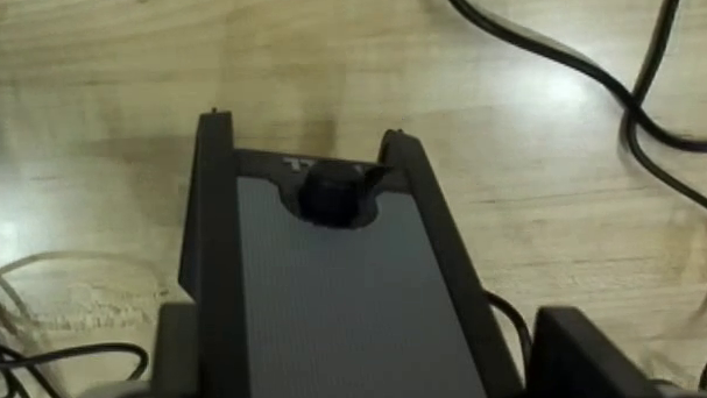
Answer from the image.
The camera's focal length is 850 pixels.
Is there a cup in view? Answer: No, there isn't one.
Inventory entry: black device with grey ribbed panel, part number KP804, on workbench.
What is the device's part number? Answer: The device's part number is KP804.
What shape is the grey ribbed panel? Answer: Roughly rectangular, with a notch
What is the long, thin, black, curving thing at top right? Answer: Cable
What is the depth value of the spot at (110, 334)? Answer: Around 0.322 m.
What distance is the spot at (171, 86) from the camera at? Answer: Around 0.280 m.
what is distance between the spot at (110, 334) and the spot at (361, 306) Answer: Around 0.179 m.
